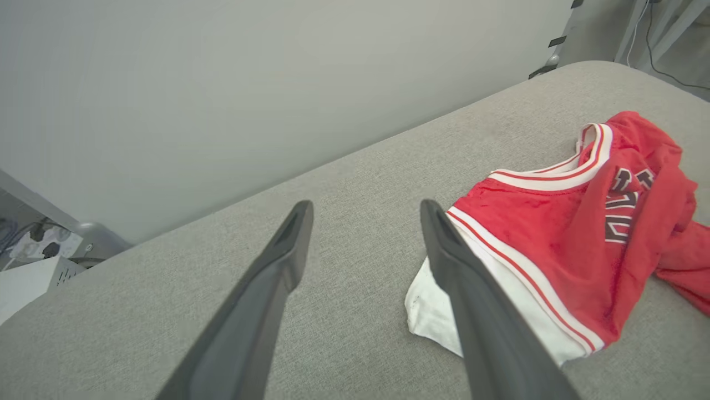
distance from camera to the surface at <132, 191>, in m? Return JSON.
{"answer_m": 0.486}
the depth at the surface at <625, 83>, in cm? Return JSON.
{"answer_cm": 44.9}
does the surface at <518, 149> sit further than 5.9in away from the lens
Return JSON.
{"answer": true}
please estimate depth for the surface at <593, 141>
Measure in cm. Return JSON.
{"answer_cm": 30.2}
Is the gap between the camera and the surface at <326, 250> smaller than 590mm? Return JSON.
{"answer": true}
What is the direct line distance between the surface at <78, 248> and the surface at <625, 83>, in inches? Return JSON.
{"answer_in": 51.8}
